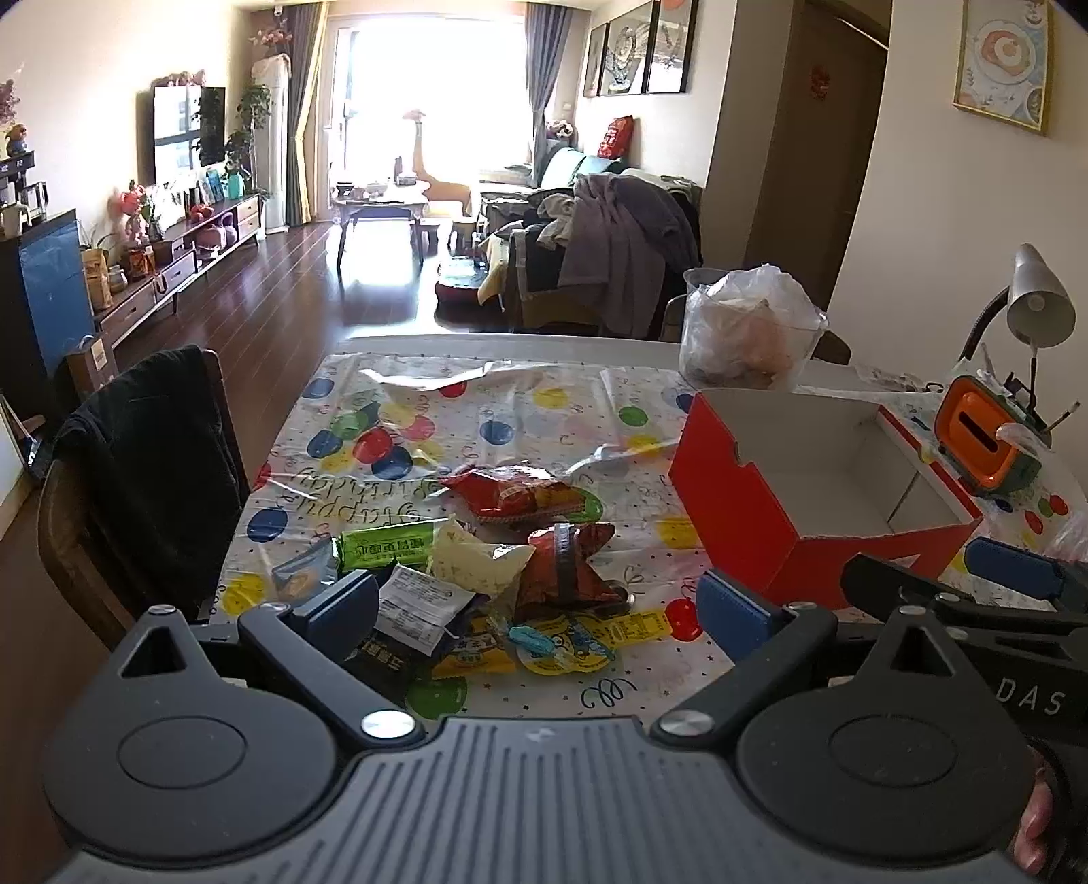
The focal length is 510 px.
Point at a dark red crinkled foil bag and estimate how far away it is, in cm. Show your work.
Pixel: (557, 578)
Edge pixels: (556, 525), (571, 609)
Span in pixels = sqrt((571 - 556)^2 + (609 - 525)^2) = 85 px
True span: about 6.7 cm
Distance = focal length * true span / span in pixels = 510 * 6.7 / 85 = 40.2 cm
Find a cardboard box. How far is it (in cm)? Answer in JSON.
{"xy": [787, 486], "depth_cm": 55.3}
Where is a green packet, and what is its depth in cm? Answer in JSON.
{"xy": [372, 547], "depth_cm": 39.6}
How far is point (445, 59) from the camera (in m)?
3.585
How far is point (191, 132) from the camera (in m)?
2.547
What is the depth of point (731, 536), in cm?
41.8
